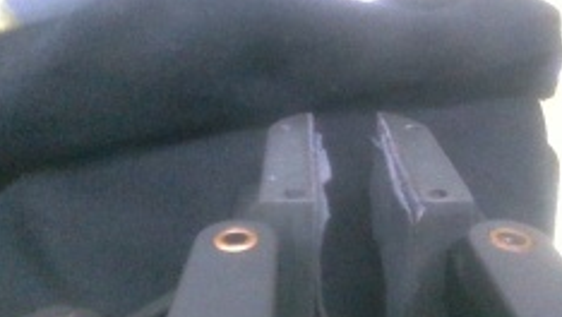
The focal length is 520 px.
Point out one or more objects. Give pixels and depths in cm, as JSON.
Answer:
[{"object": "black cloth", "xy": [181, 80], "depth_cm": 10.5}]

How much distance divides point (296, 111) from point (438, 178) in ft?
0.14

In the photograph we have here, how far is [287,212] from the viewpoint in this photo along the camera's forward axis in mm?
78

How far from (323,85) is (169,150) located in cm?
3.7

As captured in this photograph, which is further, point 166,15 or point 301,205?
point 166,15

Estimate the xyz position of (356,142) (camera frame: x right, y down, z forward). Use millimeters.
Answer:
(16, -3, 111)

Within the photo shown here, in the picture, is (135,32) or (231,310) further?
(135,32)

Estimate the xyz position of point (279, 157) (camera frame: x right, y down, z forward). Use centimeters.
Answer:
(0.0, 0.0, 9.2)

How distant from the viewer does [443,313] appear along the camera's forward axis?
0.262 ft

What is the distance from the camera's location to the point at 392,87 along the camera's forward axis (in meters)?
0.11

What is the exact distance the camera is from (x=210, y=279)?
0.213 feet

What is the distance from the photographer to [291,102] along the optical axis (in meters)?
0.11

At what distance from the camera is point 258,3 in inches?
4.10

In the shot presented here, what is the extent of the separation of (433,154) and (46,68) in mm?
74

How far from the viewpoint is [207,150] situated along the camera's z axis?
116 mm

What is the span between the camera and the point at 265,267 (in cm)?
6.6

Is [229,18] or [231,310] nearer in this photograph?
[231,310]
